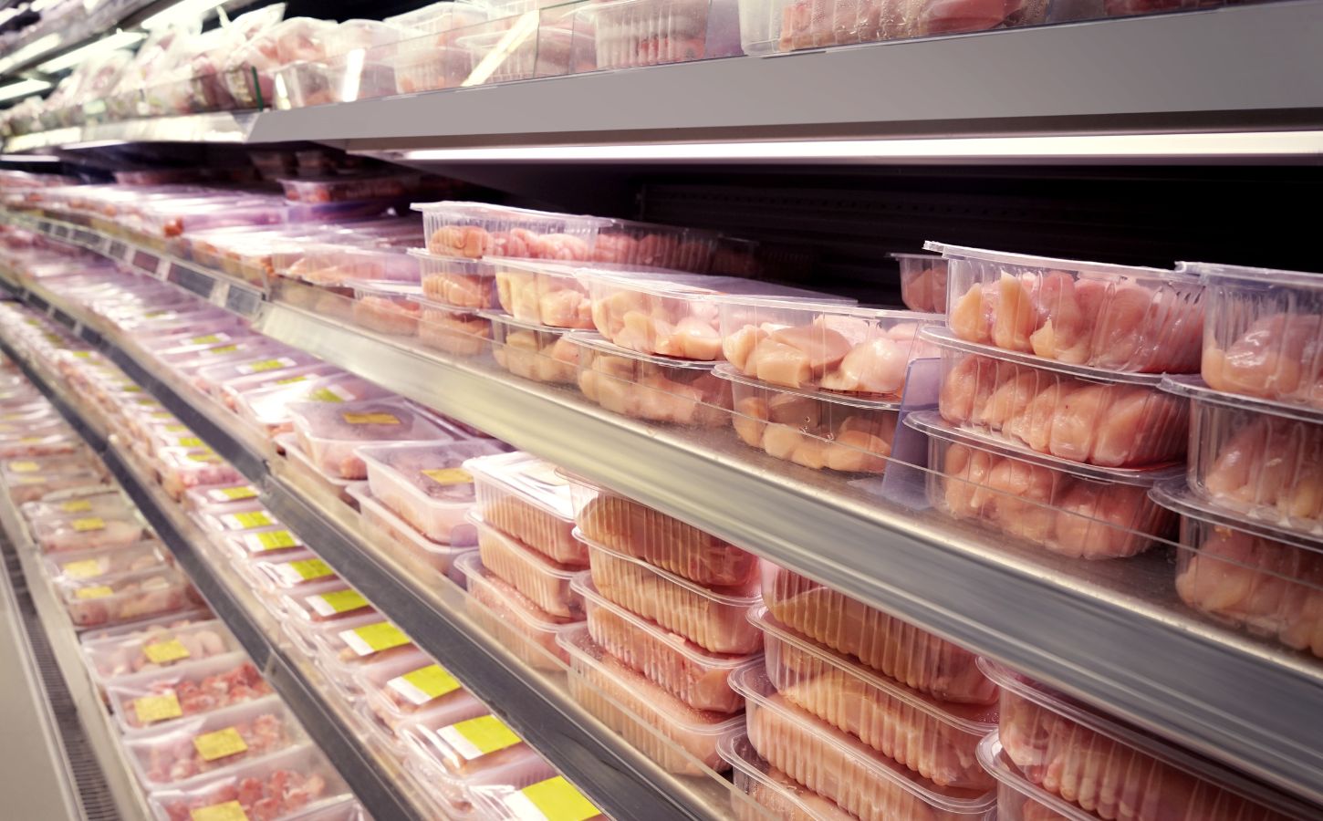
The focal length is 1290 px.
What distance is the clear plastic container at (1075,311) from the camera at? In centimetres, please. approx. 70.9 cm
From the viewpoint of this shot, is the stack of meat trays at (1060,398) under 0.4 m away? no
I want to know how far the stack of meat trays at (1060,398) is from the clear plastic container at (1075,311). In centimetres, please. approx. 4.8 cm
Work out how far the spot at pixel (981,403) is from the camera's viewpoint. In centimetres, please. approx. 75.2 cm
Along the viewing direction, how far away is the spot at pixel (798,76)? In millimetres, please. approx. 761 mm
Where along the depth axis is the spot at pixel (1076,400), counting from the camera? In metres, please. approx. 0.703 m
